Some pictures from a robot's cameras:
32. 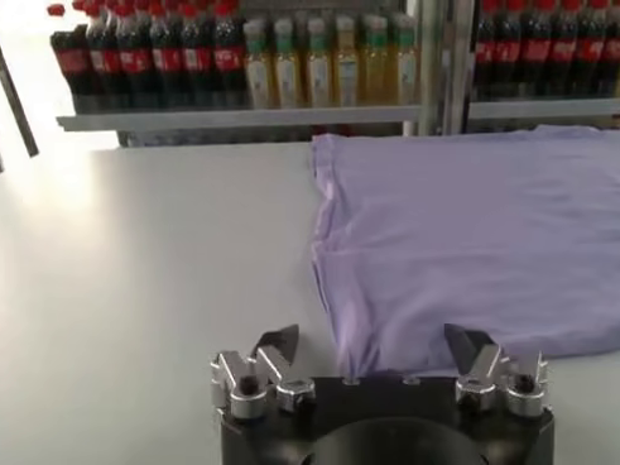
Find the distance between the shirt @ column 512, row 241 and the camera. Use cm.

31.3 cm

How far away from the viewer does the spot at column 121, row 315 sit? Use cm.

26.5 cm

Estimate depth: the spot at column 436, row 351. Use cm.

22.1 cm

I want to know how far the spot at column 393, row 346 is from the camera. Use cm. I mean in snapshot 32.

22.2 cm

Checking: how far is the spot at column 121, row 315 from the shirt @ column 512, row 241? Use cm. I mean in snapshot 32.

28.1 cm

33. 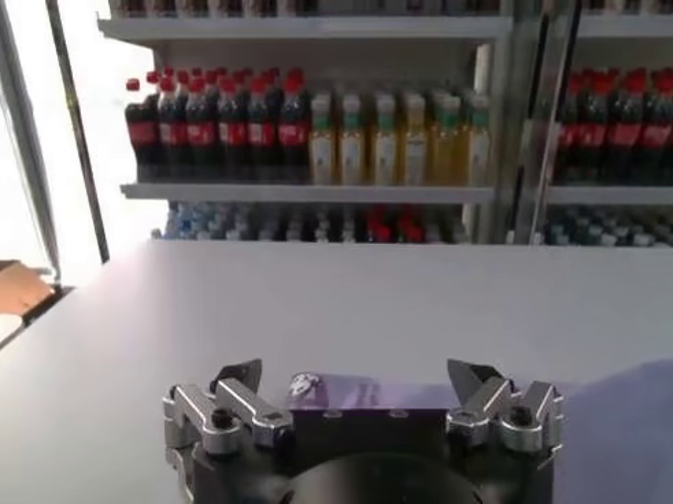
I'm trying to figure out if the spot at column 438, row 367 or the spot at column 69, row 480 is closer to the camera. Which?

The spot at column 69, row 480

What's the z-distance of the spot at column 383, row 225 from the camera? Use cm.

117.8 cm

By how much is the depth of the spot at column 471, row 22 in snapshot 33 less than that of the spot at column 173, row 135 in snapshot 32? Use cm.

32.2 cm

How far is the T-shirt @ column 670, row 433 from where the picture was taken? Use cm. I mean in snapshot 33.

29.0 cm

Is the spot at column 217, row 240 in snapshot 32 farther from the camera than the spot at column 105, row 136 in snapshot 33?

No

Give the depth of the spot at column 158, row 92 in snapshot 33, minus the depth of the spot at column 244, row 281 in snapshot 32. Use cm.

78.2 cm

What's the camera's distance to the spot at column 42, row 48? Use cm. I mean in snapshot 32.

156.8 cm

